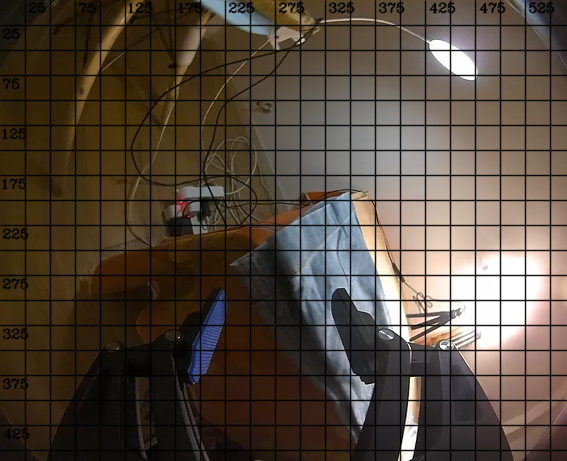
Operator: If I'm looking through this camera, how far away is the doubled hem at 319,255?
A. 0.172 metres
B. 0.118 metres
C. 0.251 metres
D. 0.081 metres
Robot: A. 0.172 metres
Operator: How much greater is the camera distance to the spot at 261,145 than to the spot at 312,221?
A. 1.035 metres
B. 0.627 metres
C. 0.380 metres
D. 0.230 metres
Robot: B. 0.627 metres
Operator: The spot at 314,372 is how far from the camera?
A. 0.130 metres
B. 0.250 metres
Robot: A. 0.130 metres
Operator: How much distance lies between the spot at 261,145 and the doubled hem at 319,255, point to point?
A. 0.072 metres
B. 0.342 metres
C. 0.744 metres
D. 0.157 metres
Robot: C. 0.744 metres
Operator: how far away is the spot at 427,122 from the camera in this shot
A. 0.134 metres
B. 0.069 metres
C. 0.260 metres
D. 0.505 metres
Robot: D. 0.505 metres
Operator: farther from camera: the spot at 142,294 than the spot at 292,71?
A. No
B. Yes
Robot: A. No
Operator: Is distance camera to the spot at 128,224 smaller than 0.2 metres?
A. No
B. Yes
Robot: A. No
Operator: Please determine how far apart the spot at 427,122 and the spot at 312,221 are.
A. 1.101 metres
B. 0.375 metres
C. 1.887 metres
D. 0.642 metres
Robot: D. 0.642 metres
